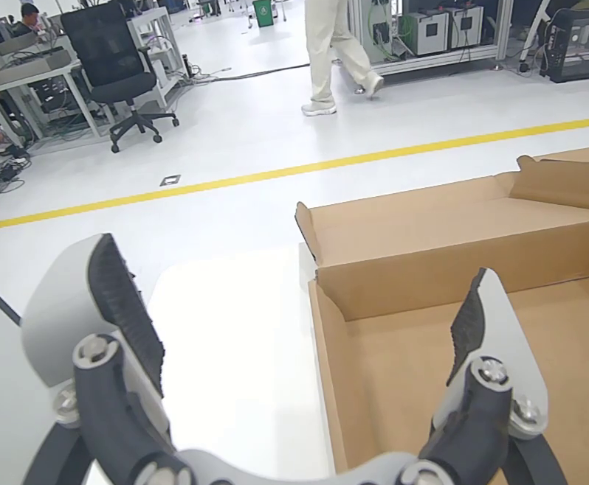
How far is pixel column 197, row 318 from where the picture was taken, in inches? Looks like 16.4 in.
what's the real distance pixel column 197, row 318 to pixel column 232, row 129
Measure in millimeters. roughly 2656 mm
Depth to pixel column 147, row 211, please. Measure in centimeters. Around 207.7 cm.
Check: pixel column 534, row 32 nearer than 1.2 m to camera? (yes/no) No.
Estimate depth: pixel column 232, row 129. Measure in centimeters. That's 284.7 cm.
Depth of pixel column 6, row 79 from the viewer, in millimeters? About 3108 mm.
